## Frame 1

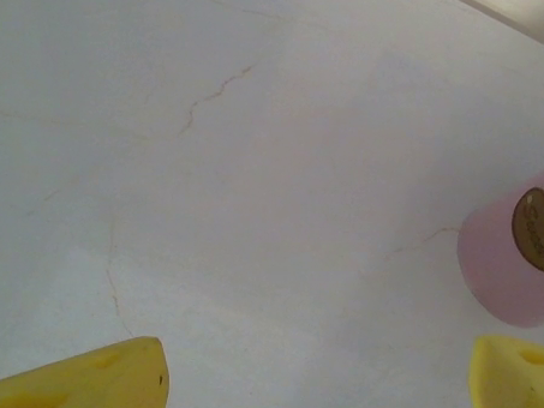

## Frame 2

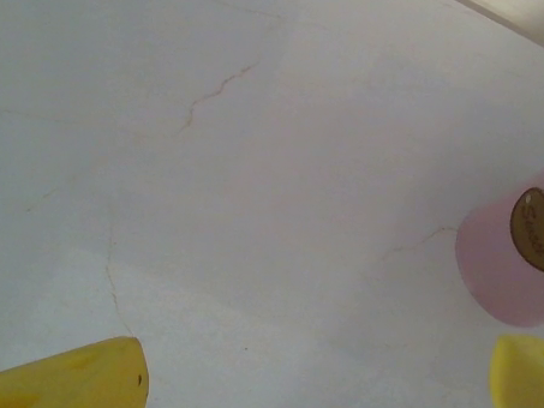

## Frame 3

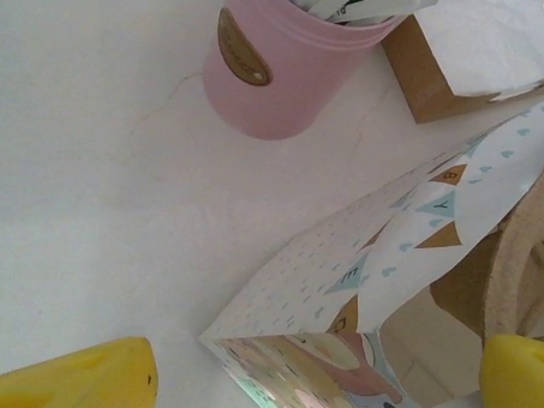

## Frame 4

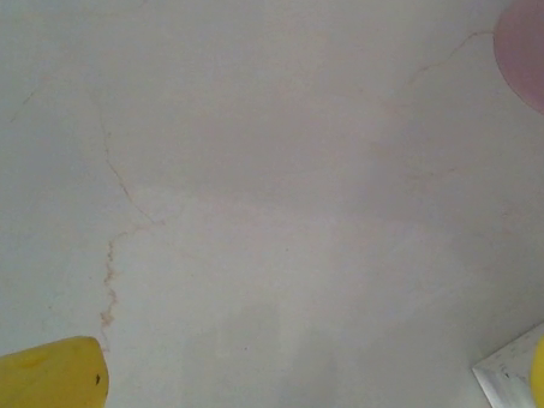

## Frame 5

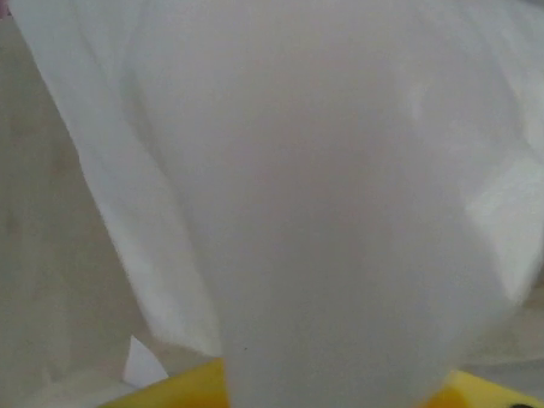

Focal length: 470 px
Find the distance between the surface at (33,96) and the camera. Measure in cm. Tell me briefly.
Around 15.1 centimeters.
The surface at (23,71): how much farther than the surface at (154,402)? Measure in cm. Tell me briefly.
About 7.7 centimeters further away.
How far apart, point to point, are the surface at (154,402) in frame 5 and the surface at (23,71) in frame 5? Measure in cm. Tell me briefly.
About 11.8 centimeters apart.
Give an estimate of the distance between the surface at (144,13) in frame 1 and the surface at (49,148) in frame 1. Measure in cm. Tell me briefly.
I'd say 14.2 centimeters.
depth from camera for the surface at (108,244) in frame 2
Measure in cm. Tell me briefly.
The camera is 30.8 centimeters from the surface at (108,244) in frame 2.
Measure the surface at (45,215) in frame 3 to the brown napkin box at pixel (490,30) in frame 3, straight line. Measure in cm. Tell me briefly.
42.6 centimeters or so.
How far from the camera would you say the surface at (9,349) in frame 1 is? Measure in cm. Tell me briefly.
27.3 centimeters from the camera.
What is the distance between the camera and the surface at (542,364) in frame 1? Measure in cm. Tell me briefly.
Depth: 7.5 centimeters.
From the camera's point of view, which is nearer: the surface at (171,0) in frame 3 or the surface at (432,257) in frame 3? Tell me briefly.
That's the surface at (432,257) in frame 3.
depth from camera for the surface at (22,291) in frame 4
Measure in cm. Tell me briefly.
Somewhere near 25.9 centimeters.
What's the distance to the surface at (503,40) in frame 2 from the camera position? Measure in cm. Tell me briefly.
I'd say 50.7 centimeters.
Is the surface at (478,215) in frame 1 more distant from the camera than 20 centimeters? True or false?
True.
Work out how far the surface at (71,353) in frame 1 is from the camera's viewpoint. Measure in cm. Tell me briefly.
27.9 centimeters, roughly.
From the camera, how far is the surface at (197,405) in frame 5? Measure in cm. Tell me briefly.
Depth: 7.3 centimeters.
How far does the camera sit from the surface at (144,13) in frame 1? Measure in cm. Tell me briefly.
I'd say 38.9 centimeters.
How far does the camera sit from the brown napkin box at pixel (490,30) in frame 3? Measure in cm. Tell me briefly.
44.5 centimeters or so.
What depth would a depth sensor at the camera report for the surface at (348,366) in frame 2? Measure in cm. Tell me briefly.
The camera is 31.5 centimeters from the surface at (348,366) in frame 2.
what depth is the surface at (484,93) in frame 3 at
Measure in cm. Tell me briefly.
About 40.9 centimeters.
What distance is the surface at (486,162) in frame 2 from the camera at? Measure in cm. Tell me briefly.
That's 42.3 centimeters.
